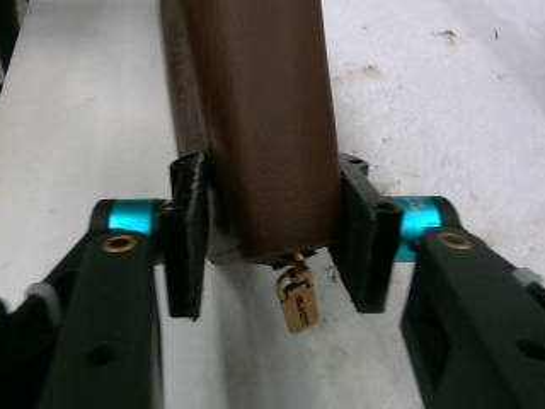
The spot at pixel (419, 275) has a depth from the camera of eight centimetres.
The spot at pixel (103, 121) sits deeper in the scene than the spot at pixel (404, 229), by ten centimetres.
The estimated depth of the spot at pixel (307, 50) from the camera is nine centimetres.
Relative to the camera, the spot at pixel (24, 273) sits at a depth of fourteen centimetres.
